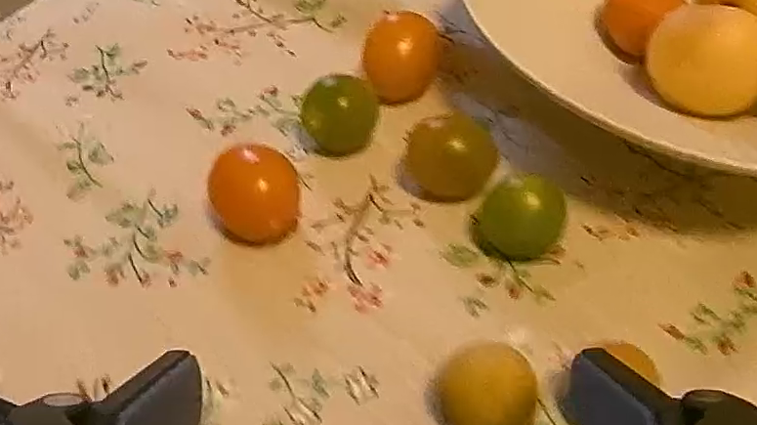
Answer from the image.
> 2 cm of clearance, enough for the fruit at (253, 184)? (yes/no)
no
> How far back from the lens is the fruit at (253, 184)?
around 23.1 cm
